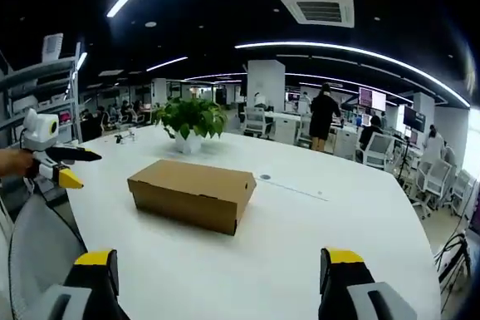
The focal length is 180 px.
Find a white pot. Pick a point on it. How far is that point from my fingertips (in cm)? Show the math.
Where the fingertips would meet: at (232, 246), depth ≈ 12.8 cm
White pot: at (188, 146), depth ≈ 88.9 cm
Forward = object depth - fingertip depth = 88.9 - 12.8 = 76.1 cm
Right of the fingertips ≈ -16.2 cm
Down from the fingertips ≈ -20.1 cm
Total distance = √(forward² + right² + down²) = √(76.1² + (-16.2)² + (-20.1)²) = 80.4 cm
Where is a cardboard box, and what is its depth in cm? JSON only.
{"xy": [203, 196], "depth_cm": 35.3}
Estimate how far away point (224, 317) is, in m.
0.198
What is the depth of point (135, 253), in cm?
30.9
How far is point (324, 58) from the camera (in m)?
3.570
